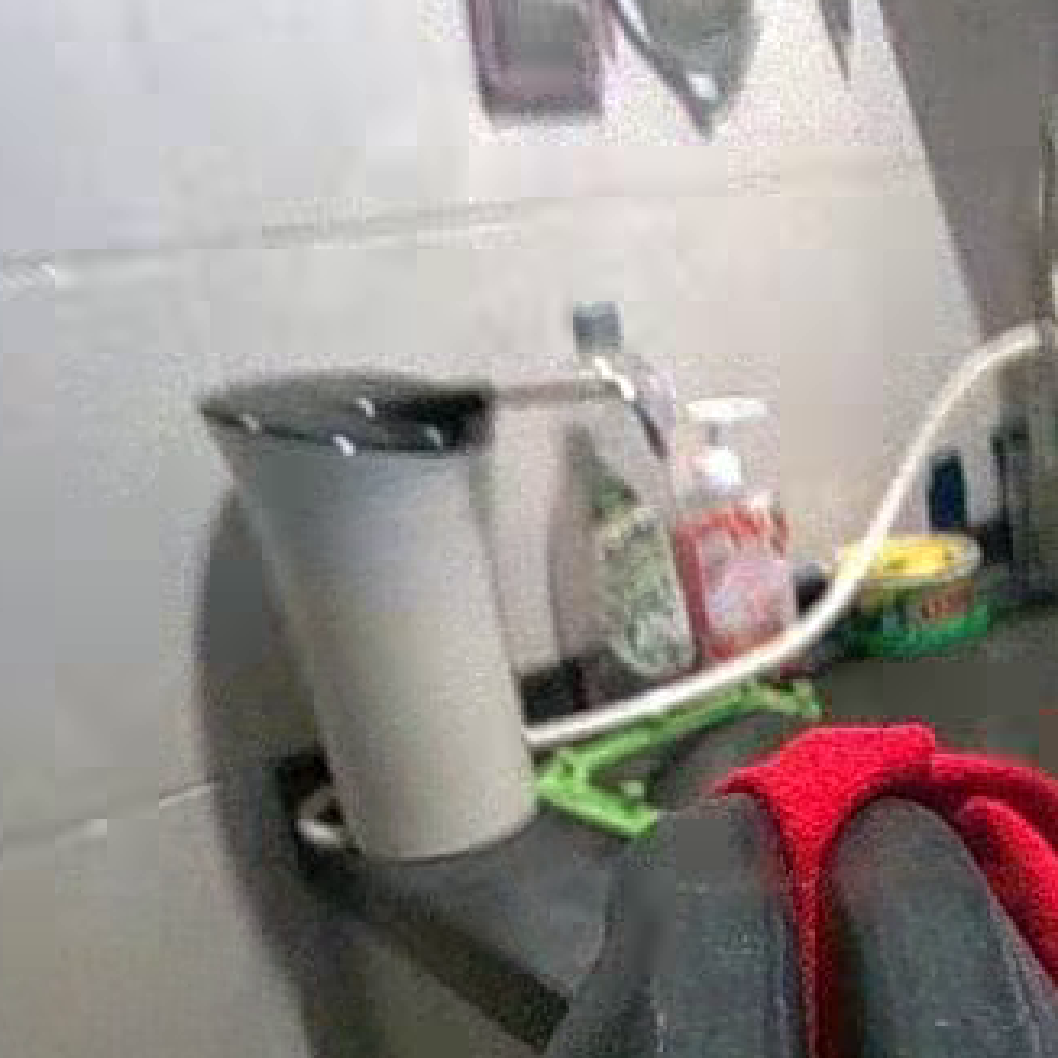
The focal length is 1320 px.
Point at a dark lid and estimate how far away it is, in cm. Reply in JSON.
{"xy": [263, 406], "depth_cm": 65.4}
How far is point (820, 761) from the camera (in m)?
0.096
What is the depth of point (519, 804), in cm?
71.9
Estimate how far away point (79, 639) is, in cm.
69.3
